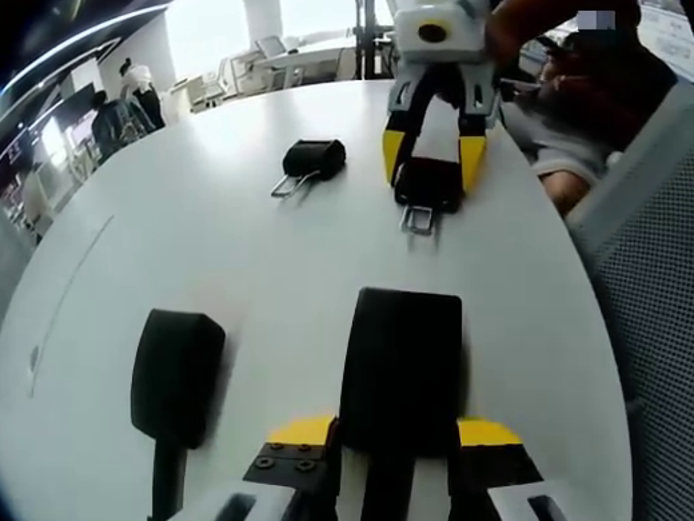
**Is it the case that the surface at <198, 223> is closer to the camera than the surface at <291, 460>? Return a boolean.**
False

**I'd like the distance from the camera to the surface at <481, 193>. Give it in centimeters. Roughly is fine.**
Roughly 21 centimeters

**Give me the range from the camera to the surface at <344, 410>. Give it in centimeters. Roughly is fine.**
Roughly 10 centimeters

**The surface at <369, 266> — depth? Give it in centimeters. Roughly is fine.**
Roughly 17 centimeters

**Please report the distance between the lens and the surface at <374, 349>. Give it in centimeters. Roughly is fine.**
Roughly 10 centimeters

**Report the depth value at the surface at <184, 476>. Give it in centimeters. Roughly is fine.**
Roughly 10 centimeters

